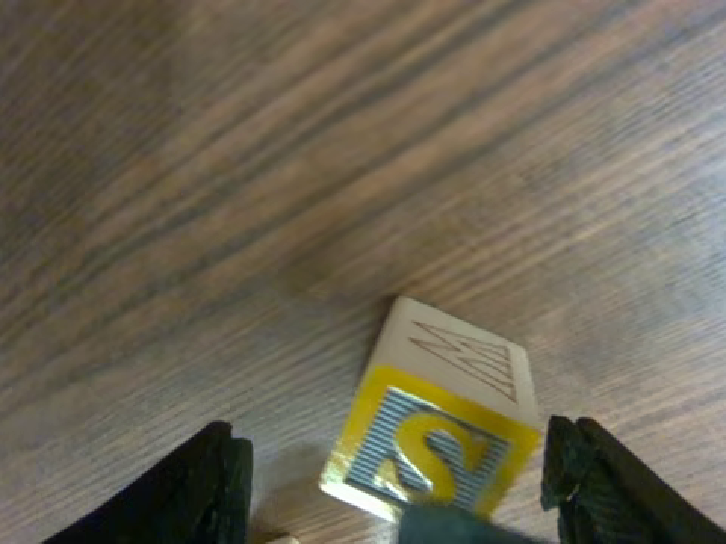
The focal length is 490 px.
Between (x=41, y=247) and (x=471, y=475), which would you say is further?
(x=41, y=247)

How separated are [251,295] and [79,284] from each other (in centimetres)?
4.7

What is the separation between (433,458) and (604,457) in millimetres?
27

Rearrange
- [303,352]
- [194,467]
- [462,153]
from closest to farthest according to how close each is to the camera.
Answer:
[194,467] < [462,153] < [303,352]

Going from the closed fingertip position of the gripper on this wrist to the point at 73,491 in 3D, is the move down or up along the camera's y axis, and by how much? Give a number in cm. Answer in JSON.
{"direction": "down", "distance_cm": 3.3}

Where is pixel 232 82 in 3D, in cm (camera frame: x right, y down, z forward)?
(-2.7, -4.0, 10.3)

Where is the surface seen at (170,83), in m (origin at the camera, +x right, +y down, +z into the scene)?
(-0.041, -0.040, 0.105)

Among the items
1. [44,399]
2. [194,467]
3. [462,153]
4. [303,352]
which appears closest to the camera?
[194,467]

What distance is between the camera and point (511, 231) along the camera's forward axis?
0.100m

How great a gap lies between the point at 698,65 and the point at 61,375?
16.6 cm

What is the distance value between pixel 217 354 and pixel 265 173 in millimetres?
48

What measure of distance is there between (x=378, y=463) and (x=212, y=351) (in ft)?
0.187

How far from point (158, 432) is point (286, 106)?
0.313 feet

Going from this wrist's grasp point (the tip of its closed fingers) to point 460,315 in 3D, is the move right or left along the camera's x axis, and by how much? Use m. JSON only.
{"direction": "right", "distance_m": 0.020}

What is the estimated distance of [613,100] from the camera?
89mm

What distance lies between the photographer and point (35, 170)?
119mm

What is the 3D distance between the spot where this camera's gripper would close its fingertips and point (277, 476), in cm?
4.9

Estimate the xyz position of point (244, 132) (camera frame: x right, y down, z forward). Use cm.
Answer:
(-2.5, -3.0, 10.5)

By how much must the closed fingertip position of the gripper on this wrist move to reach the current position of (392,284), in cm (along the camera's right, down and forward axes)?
(0.5, -3.2, 1.4)

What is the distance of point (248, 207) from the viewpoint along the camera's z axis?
11.0cm

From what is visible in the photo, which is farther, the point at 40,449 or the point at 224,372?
the point at 40,449

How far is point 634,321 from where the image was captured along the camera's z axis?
0.329ft

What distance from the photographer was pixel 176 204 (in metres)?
0.114

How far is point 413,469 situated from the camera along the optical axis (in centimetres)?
8.5

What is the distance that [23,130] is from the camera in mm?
116

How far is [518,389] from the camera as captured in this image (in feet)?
0.296
